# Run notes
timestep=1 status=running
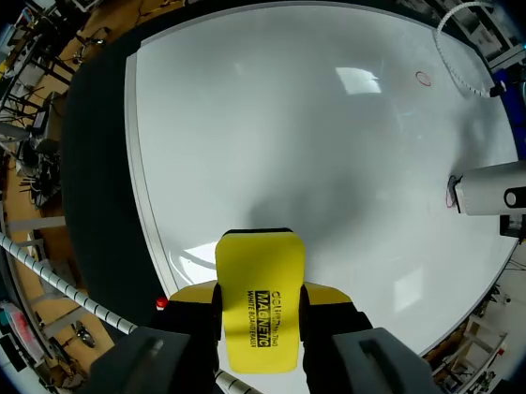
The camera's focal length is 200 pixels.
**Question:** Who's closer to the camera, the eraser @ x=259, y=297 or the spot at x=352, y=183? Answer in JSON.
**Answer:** {"result": "eraser @ x=259, y=297"}

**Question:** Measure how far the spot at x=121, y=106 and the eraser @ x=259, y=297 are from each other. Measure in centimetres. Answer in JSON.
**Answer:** {"result_cm": 24.1}

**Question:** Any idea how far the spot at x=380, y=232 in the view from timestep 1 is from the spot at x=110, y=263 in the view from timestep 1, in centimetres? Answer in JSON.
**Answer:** {"result_cm": 29.5}

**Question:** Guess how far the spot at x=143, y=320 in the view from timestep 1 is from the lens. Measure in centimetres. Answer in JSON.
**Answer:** {"result_cm": 16.7}

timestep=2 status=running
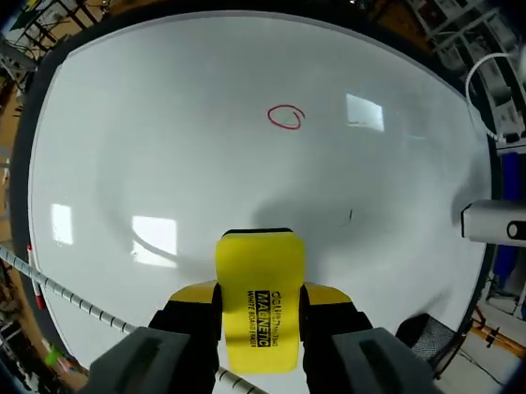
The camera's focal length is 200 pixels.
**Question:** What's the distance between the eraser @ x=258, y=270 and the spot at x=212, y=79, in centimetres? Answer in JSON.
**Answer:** {"result_cm": 17.1}

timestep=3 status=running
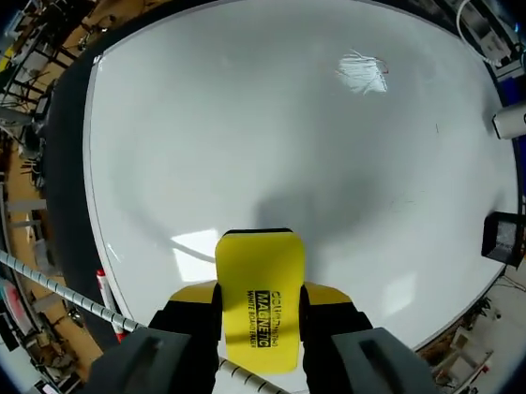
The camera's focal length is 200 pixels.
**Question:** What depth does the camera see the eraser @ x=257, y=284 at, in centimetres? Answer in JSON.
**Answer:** {"result_cm": 9.3}

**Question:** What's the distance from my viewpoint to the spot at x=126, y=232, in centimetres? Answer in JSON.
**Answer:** {"result_cm": 17.5}

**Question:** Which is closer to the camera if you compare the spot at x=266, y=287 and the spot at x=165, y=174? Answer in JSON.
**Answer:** {"result": "spot at x=266, y=287"}

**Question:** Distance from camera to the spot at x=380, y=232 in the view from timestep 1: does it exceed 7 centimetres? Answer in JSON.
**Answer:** {"result": true}

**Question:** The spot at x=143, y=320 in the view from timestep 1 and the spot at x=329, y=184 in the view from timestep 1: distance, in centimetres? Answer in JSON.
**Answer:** {"result_cm": 25.4}

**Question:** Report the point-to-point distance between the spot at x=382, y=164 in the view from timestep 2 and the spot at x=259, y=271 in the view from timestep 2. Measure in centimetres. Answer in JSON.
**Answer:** {"result_cm": 16.8}

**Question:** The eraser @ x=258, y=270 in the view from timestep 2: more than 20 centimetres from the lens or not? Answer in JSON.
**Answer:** {"result": false}

